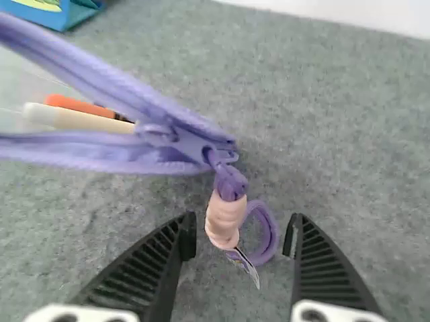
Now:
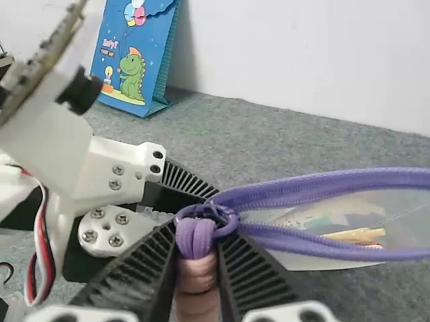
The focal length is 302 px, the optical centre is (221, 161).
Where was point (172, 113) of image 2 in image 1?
[104, 23]
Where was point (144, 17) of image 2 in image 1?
out of view
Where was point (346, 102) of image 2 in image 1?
out of view
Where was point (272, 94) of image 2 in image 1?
out of view
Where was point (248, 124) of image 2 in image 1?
[213, 35]
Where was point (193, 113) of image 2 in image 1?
[135, 20]
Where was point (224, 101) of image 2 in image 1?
[179, 1]
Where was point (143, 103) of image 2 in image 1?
[58, 9]
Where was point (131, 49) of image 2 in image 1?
out of view
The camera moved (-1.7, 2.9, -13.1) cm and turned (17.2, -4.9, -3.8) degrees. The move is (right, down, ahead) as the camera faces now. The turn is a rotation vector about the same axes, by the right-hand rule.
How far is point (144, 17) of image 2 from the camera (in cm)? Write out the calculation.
Match in image 1: out of view, so can't triangulate
Depth by eye ~ 59.4 cm
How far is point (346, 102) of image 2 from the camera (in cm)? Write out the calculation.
Match in image 1: out of view, so can't triangulate
Depth by eye ~ 52.0 cm
